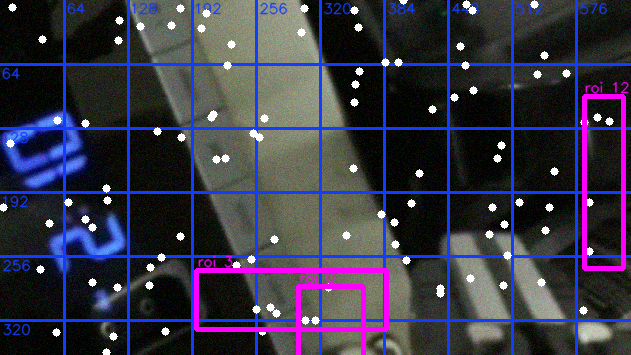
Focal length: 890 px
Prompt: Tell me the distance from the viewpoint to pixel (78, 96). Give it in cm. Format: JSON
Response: {"value_cm": 18.9}

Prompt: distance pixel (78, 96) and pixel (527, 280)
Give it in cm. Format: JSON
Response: {"value_cm": 10.0}

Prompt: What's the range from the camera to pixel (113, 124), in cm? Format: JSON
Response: {"value_cm": 19.3}

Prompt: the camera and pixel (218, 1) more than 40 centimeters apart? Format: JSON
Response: {"value": false}

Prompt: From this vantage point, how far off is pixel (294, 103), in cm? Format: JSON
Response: {"value_cm": 22.0}

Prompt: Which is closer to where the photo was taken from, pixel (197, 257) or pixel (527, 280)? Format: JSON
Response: {"value": "pixel (527, 280)"}

